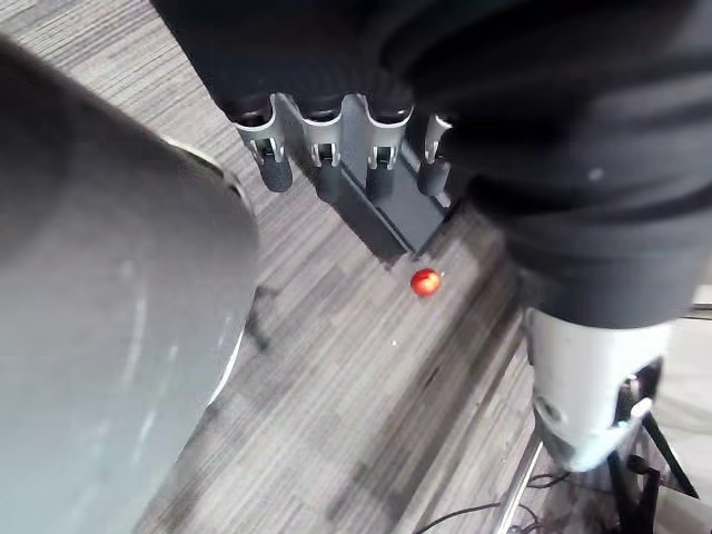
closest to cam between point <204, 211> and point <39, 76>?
Point <39, 76>.
